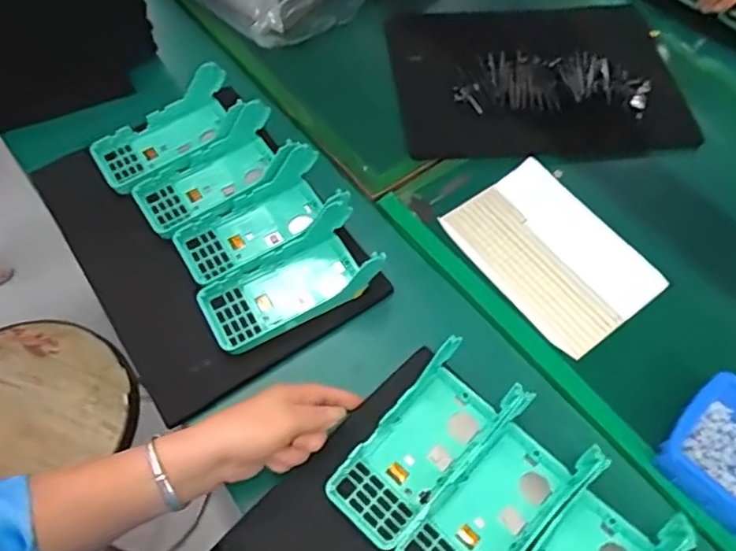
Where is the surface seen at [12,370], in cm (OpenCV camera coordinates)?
(-50.1, 13.4, 83.5)

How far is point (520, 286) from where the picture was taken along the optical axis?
0.591m

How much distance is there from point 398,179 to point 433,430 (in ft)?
0.939

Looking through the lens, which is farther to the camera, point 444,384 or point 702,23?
point 702,23

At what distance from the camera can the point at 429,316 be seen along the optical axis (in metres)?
0.593

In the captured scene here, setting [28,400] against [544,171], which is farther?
[28,400]

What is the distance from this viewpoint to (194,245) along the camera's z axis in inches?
24.56

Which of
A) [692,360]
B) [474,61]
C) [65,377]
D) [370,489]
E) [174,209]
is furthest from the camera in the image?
[65,377]

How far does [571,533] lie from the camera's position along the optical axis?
47.9cm

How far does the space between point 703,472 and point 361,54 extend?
68.7 centimetres

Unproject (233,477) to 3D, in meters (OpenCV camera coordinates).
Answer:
(-0.106, 0.160, 0.468)

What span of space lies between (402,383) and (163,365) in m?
0.310

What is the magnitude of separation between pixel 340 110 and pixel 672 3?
0.519 m

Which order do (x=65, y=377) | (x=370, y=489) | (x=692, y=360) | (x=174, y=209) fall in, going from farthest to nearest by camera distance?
1. (x=65, y=377)
2. (x=174, y=209)
3. (x=692, y=360)
4. (x=370, y=489)

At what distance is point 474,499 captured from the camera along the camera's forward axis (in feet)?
1.620

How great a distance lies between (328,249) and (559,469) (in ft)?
0.994

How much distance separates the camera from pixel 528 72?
71.7 cm

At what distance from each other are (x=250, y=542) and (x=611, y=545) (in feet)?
0.955

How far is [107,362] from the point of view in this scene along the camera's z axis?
0.832m

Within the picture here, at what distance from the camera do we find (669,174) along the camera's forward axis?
700 millimetres

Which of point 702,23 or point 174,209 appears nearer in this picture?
point 174,209

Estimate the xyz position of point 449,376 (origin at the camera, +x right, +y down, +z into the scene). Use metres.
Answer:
(0.075, 0.093, 0.545)

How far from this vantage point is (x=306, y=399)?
50.5cm
